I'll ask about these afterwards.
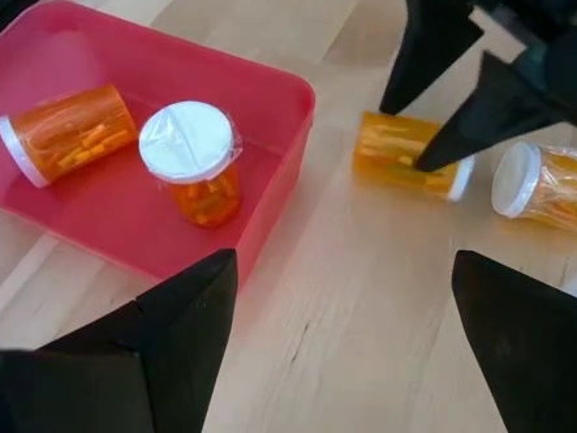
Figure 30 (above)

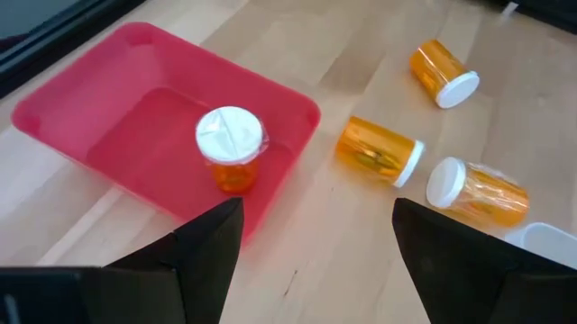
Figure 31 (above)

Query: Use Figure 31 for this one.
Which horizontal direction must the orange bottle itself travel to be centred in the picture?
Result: left
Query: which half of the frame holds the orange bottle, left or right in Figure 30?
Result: left
